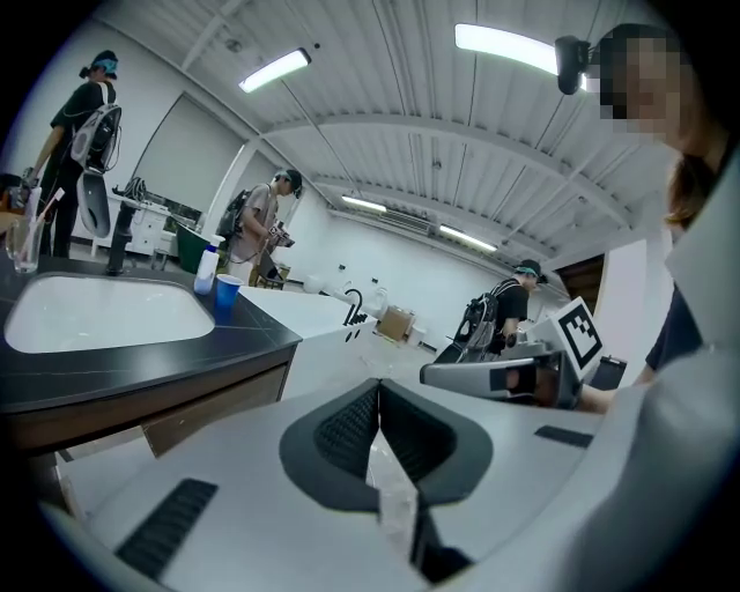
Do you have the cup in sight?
yes
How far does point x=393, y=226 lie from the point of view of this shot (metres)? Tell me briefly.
In this image, the depth of point x=393, y=226 is roughly 4.42 metres.
